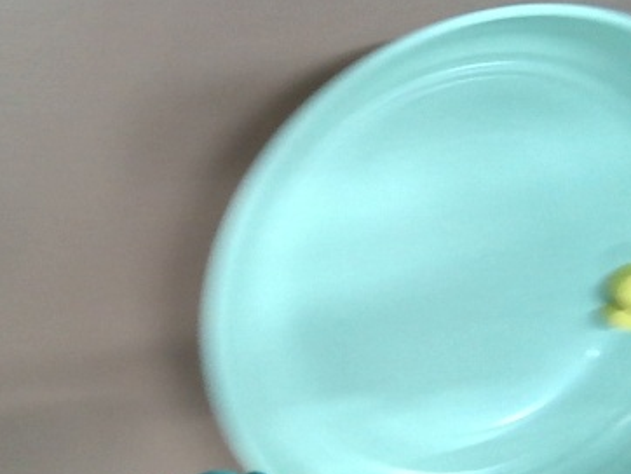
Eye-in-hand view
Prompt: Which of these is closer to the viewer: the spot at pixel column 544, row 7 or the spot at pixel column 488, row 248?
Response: The spot at pixel column 544, row 7

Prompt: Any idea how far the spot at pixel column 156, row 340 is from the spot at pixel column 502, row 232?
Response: 0.128m

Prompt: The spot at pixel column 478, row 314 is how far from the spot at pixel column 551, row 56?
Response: 0.092m

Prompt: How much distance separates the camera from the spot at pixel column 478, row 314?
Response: 0.251m

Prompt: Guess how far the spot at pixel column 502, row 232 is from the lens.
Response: 0.244m

